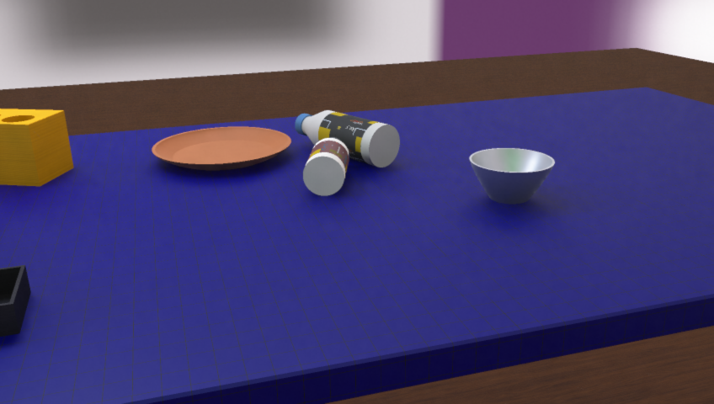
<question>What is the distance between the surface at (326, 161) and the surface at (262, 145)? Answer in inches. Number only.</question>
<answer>8.8</answer>
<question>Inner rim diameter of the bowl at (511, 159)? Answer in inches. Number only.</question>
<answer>3.4</answer>
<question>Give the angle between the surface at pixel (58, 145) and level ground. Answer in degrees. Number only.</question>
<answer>90</answer>
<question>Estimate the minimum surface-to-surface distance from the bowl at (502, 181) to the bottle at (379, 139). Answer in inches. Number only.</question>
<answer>5.1</answer>
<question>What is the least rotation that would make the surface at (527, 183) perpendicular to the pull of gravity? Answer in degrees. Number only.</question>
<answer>63</answer>
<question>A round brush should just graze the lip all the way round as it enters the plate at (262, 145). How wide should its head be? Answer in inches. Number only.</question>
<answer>6.9</answer>
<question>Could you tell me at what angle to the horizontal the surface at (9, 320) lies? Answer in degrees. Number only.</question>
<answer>90</answer>
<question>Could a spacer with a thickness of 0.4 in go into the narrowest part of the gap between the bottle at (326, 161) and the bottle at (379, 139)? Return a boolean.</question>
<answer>false</answer>
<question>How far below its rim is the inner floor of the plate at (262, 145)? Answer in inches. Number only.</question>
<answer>0.5</answer>
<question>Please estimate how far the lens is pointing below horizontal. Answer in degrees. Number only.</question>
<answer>21</answer>
